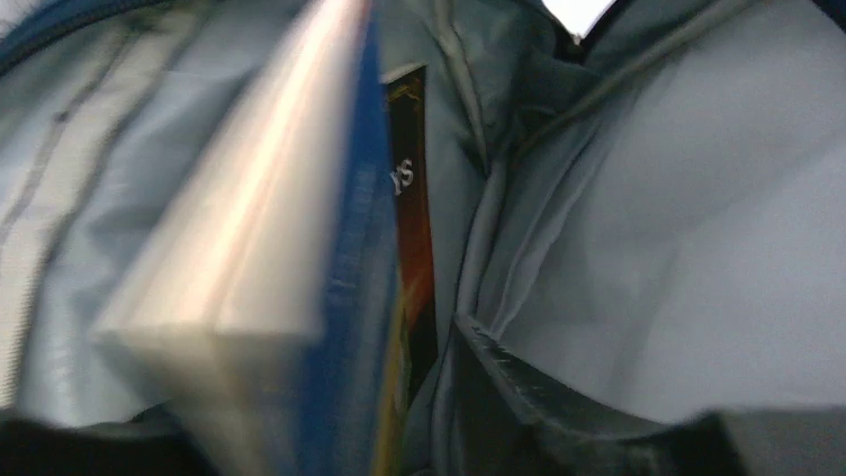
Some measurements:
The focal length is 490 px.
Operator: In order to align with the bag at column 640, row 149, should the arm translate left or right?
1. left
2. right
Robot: 2
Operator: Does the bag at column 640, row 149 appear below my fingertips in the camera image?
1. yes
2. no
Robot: 2
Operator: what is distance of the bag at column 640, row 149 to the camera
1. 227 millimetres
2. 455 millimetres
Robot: 1
